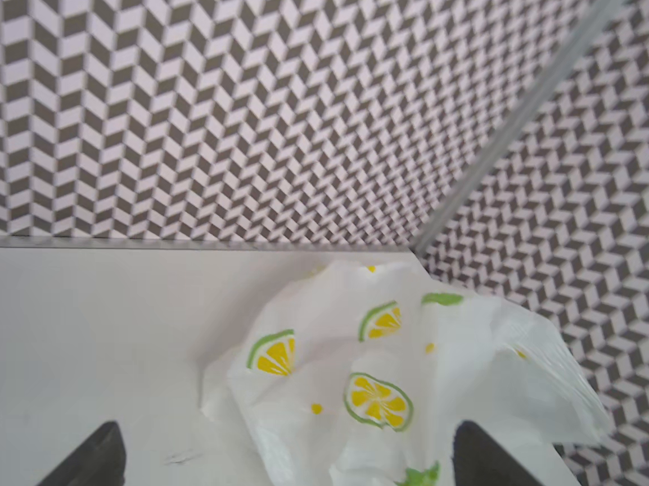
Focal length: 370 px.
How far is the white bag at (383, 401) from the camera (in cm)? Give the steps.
Physical size ~ 31.7 cm
Opposite edges: (269, 475), (526, 310)
Size in pixels = sqrt((526 - 269)**2 + (475 - 310)**2) = 305 px
Distance from the camera = focal length * physical size / size in pixels = 370 * 31.7 / 305 = 38.5 cm
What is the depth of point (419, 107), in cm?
62.1
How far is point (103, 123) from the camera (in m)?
0.445
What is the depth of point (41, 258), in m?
0.489
